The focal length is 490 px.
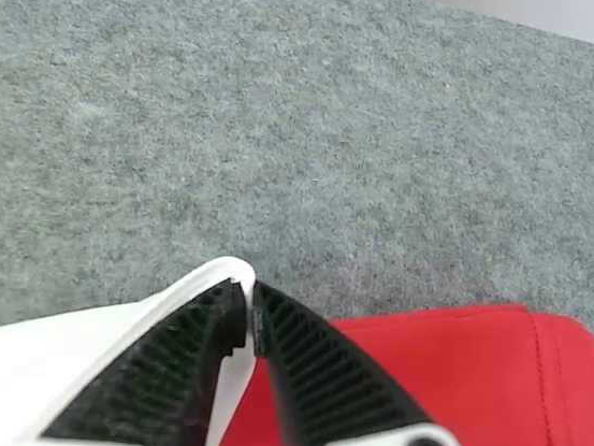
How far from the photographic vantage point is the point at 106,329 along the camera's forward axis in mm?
152

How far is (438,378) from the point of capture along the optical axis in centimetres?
16.9

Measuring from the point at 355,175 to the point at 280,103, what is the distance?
0.05 meters

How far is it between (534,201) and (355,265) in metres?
0.11

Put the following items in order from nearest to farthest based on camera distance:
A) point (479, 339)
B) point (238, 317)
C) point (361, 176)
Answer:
point (238, 317), point (479, 339), point (361, 176)

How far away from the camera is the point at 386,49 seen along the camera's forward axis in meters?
0.25

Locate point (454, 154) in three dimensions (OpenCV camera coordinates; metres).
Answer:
(0.077, -0.033, 0.241)

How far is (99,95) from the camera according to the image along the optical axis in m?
0.20

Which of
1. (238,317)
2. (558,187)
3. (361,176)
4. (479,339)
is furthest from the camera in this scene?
(558,187)

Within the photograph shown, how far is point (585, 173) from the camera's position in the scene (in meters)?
0.26

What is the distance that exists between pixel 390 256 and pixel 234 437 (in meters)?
0.10

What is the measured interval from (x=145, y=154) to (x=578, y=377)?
0.18 meters

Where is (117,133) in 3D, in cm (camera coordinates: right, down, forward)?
(-7.2, -3.6, 19.5)

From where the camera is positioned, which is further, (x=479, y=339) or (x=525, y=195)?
(x=525, y=195)

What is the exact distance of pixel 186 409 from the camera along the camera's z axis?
8.9 cm

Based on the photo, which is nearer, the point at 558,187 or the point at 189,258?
the point at 189,258

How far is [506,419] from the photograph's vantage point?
165 mm

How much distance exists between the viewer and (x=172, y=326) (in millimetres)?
111

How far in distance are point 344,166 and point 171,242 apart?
0.276ft

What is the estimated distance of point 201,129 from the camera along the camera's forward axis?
206mm

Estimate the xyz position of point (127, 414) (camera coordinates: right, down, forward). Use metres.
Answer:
(-0.030, 0.034, 0.086)

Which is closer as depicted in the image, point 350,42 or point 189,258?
point 189,258

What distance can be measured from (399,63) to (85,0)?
151 millimetres
